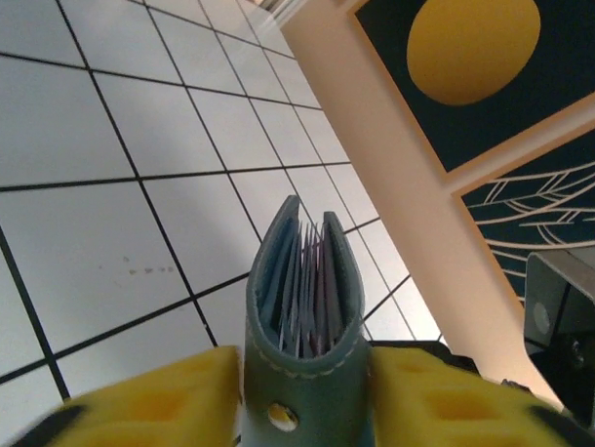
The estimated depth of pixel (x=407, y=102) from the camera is 62.0 cm.
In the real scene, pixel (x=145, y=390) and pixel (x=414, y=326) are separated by 50.7 cm, point to point.
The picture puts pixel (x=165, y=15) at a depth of 41.9 cm.
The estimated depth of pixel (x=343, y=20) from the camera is 65.2 cm.
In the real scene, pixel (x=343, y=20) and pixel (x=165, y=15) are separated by 34.3 cm, point to point.
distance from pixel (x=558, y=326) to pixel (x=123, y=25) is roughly 40.6 cm
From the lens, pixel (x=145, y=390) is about 7.1 cm away.
